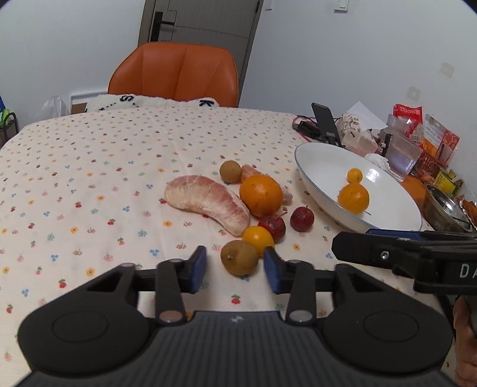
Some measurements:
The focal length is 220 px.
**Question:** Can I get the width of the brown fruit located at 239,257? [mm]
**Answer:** Looks like 27 mm.

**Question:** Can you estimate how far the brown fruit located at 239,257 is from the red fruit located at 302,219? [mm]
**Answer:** It's about 86 mm.

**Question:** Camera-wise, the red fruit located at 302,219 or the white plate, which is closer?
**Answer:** That would be the red fruit.

